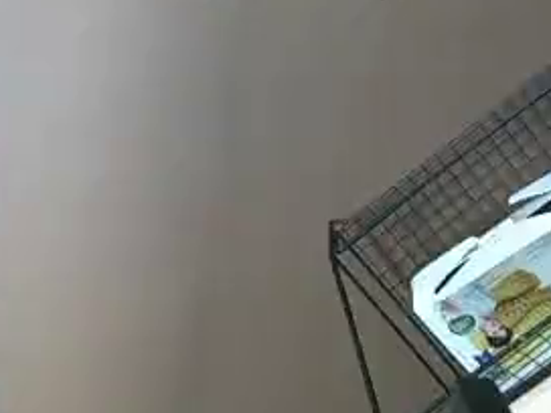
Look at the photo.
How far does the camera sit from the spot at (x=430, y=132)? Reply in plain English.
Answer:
The spot at (x=430, y=132) sits 58.1 centimeters from the camera.
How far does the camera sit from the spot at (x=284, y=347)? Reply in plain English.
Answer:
The spot at (x=284, y=347) sits 64.4 centimeters from the camera.
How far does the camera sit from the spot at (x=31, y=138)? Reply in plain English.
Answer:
The spot at (x=31, y=138) sits 60.8 centimeters from the camera.
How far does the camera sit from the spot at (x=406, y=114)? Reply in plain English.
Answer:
The spot at (x=406, y=114) sits 57.8 centimeters from the camera.
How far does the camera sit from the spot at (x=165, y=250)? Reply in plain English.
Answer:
The spot at (x=165, y=250) sits 62.7 centimeters from the camera.
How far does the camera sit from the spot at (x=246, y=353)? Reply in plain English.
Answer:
The spot at (x=246, y=353) sits 64.9 centimeters from the camera.
